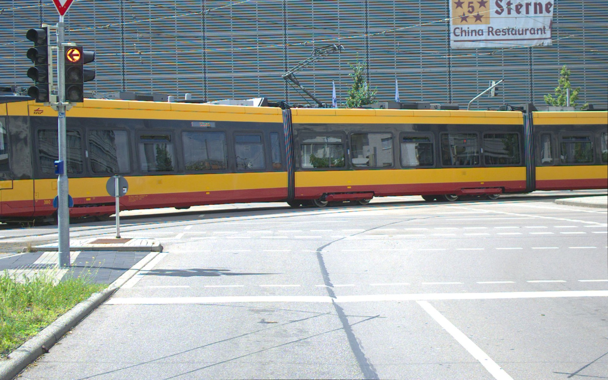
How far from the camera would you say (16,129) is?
27238 mm

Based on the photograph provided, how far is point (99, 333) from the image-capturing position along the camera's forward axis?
9.92 meters

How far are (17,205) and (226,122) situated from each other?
801 cm

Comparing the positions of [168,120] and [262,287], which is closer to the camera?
[262,287]

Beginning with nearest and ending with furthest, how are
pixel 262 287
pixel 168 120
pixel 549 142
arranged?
1. pixel 262 287
2. pixel 168 120
3. pixel 549 142

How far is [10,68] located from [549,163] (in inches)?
1668

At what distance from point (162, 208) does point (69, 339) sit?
2156 cm

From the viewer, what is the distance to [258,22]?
71.4 meters

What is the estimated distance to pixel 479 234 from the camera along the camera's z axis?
22641mm

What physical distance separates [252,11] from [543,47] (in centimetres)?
1923

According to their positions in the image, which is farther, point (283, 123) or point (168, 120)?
point (283, 123)

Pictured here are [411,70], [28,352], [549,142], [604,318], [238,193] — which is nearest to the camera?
[28,352]

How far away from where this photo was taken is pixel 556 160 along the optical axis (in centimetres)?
4154

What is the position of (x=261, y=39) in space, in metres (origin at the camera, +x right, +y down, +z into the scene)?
(-2.66, -9.58, 71.46)

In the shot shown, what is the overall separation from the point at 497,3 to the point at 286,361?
2560 inches

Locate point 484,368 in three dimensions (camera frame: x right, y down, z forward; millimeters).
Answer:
(1397, 1382, 8297)

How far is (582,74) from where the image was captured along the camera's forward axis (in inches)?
2807

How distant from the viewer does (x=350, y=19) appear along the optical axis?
71303mm

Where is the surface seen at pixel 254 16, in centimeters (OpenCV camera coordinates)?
(-310, -1110, 7140)

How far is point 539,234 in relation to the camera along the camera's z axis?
22384mm

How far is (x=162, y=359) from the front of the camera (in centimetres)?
869

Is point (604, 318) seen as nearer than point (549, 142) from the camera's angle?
Yes

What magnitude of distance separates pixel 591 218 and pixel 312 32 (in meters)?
45.6
